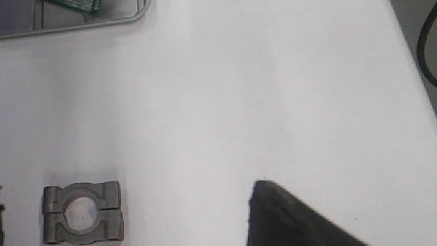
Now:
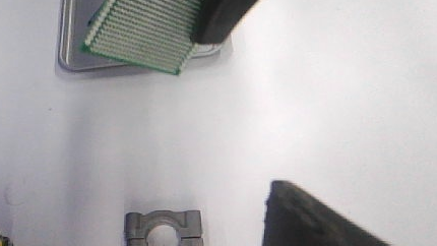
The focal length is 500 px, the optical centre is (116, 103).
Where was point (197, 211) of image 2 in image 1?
[116, 182]
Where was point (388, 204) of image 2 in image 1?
[304, 167]
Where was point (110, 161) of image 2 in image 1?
[29, 133]
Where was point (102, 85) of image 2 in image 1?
[22, 54]
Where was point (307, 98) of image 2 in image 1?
[229, 61]
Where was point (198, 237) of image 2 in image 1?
[116, 208]
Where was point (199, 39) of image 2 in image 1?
moved
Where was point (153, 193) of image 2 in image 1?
[73, 165]
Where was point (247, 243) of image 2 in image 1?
[165, 212]
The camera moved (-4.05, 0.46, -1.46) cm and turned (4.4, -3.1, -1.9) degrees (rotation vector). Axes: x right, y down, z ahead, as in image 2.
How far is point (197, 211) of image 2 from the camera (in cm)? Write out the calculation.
Match in image 1: (116, 182)
Lens distortion: small
Corrected for the turn = (116, 182) rotated by (-4.4, 3.1, 1.9) degrees = (140, 222)
Parallax in x = 140 − 197 = -57 px
Pixels from centre = 140 − 116 = 24 px
Depth = (focal length × move right − pixels from centre × move ahead) ÷ parallax = (500 × (-4.05) − 24 × (-1.46)) ÷ (-57) = (-2025 − (-35.04)) ÷ (-57) = -1989.96 ÷ (-57) = 34.9 cm
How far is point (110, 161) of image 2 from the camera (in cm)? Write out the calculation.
Match in image 1: (29, 133)
Lens distortion: small
Corrected for the turn = (29, 133) rotated by (-4.4, 3.1, 1.9) degrees = (55, 169)
Parallax in x = 55 − 110 = -55 px
Pixels from centre = 55 − 116 = -61 px
Depth = (focal length × move right − pixels from centre × move ahead) ÷ parallax = (500 × (-4.05) − (-61) × (-1.46)) ÷ (-55) = (-2025 − 89.06) ÷ (-55) = -2114.06 ÷ (-55) = 38.4 cm
